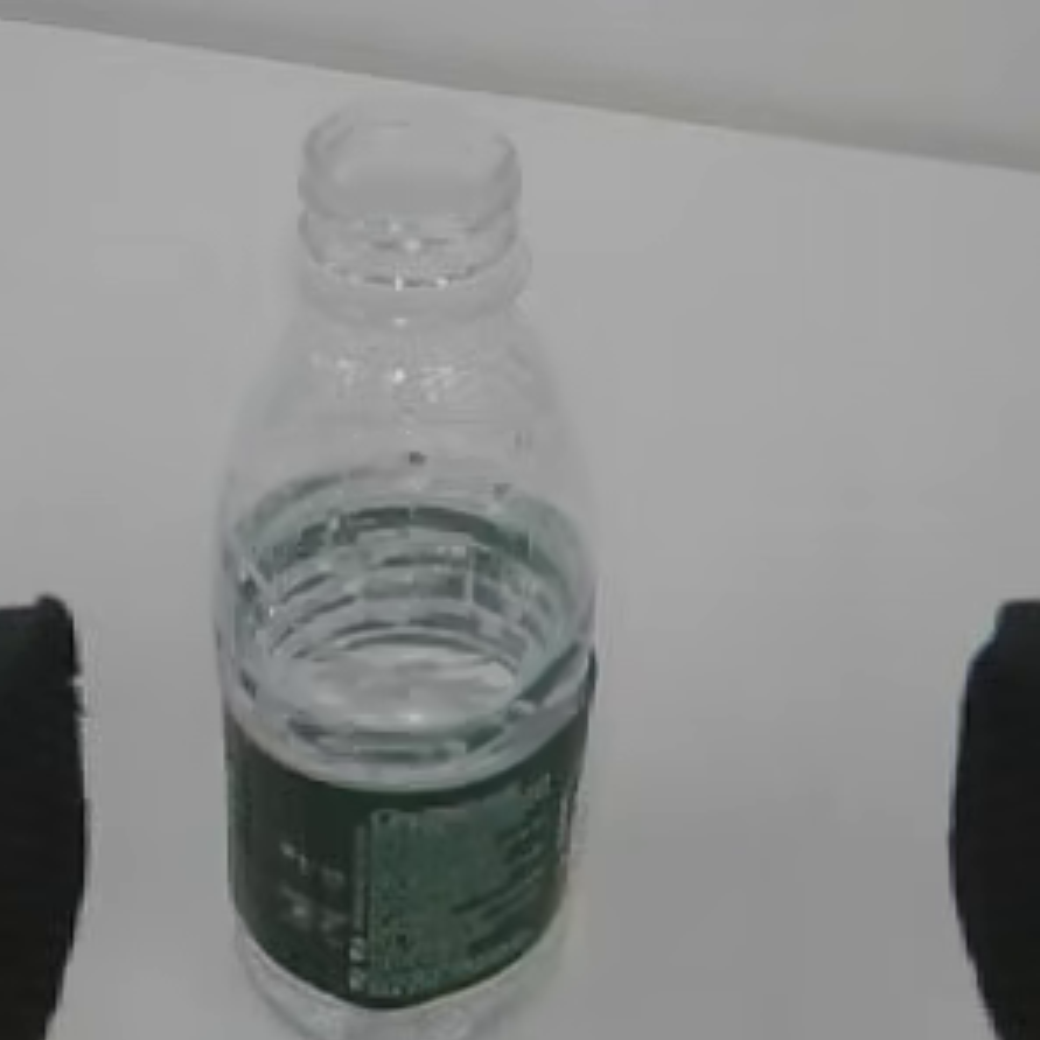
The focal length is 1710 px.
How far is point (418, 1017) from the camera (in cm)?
29.1
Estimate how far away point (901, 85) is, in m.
0.579
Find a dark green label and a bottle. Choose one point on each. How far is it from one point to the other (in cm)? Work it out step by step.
Dark green label: at (393, 901), depth ≈ 27.1 cm
Bottle: at (407, 660), depth ≈ 25.4 cm
Gap across the image ≈ 4.1 cm
Depth gap = 27.1 − 25.4 = 1.7 cm
Straight-line distance = √(gap across the image² + depth gap²) = √(4.1² + 1.7²) = 4.4 cm
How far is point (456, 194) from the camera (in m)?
0.226
